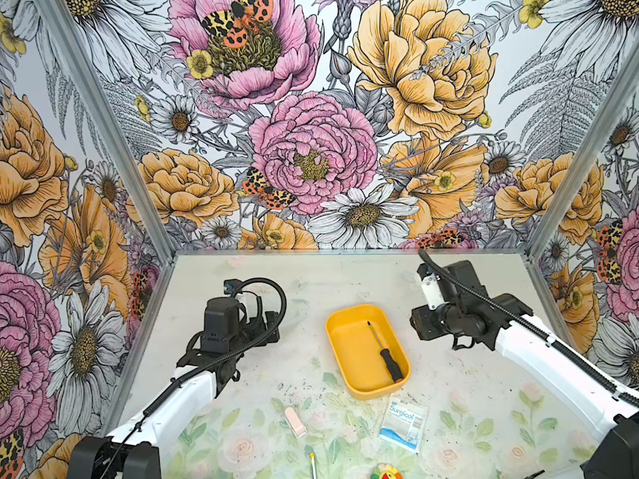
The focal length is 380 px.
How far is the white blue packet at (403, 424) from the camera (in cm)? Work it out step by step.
Endpoints: (382, 419), (424, 430)
Physical size ≈ 9.8 cm
Size in pixels = √((424 - 382)² + (430 - 419)²) = 43 px
Depth = focal length × physical size / size in pixels = 380 × 9.8 / 43 = 86.6 cm
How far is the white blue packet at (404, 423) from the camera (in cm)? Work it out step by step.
Endpoints: (398, 445), (409, 401)
Physical size ≈ 10.3 cm
Size in pixels = √((409 - 398)² + (445 - 401)²) = 45 px
Depth = focal length × physical size / size in pixels = 380 × 10.3 / 45 = 87.0 cm
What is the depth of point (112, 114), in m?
0.923
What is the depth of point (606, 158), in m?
0.950
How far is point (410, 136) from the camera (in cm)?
98.2
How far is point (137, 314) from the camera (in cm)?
111.0
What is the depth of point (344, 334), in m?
1.035
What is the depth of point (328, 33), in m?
0.813
